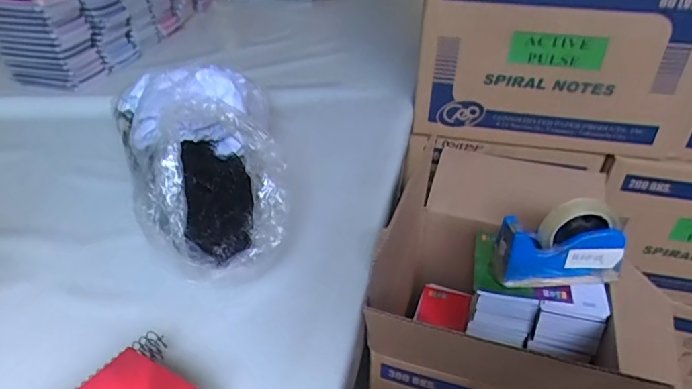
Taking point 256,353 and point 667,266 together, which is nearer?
point 256,353

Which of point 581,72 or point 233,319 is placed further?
point 581,72

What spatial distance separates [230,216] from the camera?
56.1cm

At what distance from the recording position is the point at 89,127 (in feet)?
2.68

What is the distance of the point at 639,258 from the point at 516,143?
1.074ft

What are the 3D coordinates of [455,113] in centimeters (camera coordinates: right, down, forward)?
(18.7, -14.0, 86.0)

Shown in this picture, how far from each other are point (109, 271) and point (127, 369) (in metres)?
0.17

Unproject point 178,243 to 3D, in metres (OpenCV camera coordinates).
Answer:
(-0.168, 0.049, 0.503)

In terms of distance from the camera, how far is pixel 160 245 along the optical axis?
502 millimetres

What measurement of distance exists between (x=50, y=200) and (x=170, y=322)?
30.9cm

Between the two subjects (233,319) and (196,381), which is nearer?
(196,381)

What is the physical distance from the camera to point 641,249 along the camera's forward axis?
89.9 centimetres

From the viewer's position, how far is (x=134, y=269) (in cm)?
51.2

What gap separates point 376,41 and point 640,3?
1.472 ft

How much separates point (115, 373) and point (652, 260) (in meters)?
0.90

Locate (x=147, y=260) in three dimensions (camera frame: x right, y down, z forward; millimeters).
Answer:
(-204, 68, 514)

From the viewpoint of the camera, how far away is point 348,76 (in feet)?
3.36

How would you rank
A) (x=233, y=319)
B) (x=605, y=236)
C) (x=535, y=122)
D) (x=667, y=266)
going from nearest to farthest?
(x=233, y=319)
(x=605, y=236)
(x=535, y=122)
(x=667, y=266)

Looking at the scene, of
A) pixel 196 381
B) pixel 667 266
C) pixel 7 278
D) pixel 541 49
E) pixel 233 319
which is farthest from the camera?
pixel 667 266

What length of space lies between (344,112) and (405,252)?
0.830ft

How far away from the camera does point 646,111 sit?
2.495 ft

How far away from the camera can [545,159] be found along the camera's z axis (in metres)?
0.85

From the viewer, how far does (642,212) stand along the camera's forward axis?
0.85 meters
